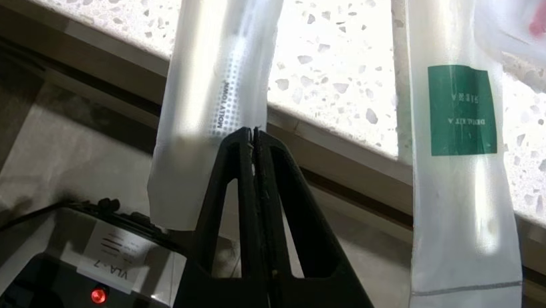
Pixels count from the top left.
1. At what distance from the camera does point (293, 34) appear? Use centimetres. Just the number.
15.6
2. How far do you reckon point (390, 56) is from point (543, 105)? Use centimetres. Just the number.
5.9
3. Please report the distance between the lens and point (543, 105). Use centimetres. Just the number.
17.0
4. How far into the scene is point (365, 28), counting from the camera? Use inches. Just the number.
6.3
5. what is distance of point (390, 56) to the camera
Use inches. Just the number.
6.4
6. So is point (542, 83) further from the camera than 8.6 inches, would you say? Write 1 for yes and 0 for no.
0
